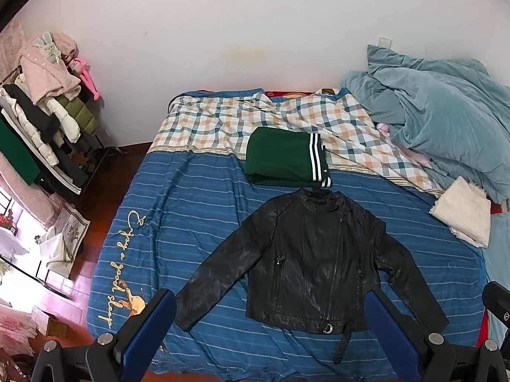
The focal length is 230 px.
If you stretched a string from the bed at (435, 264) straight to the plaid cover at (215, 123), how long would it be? Approximately 1171 millimetres.
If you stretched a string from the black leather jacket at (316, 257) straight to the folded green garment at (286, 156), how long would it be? Approximately 391 millimetres.
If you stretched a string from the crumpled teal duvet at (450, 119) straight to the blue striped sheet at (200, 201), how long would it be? Approximately 1062 millimetres.
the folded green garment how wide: Approximately 318 millimetres.
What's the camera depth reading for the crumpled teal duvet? Approximately 622 millimetres.
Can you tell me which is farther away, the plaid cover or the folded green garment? The plaid cover.
